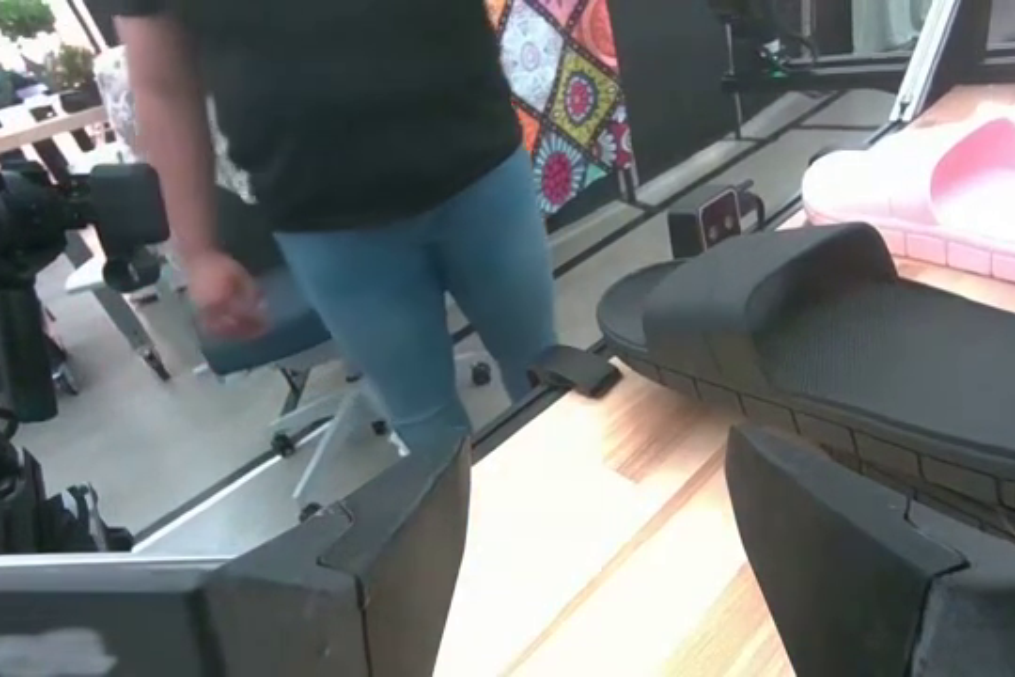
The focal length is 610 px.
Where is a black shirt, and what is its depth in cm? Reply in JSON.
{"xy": [359, 85], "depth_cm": 65.0}
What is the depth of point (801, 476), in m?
0.082
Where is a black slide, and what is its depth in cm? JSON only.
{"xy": [974, 401], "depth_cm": 20.7}
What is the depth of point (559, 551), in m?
0.267
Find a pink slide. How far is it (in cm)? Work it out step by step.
Location: (974, 215)
Edge pixels: (966, 269), (1001, 117)
Size in the image = √((1001 − 966)² + (269 − 117)²) = 156 px
Actual size ≈ 9.8 cm
Distance = focal length × actual size ÷ size in the image = 610 × 9.8 ÷ 156 = 38.3 cm
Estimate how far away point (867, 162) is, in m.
0.412
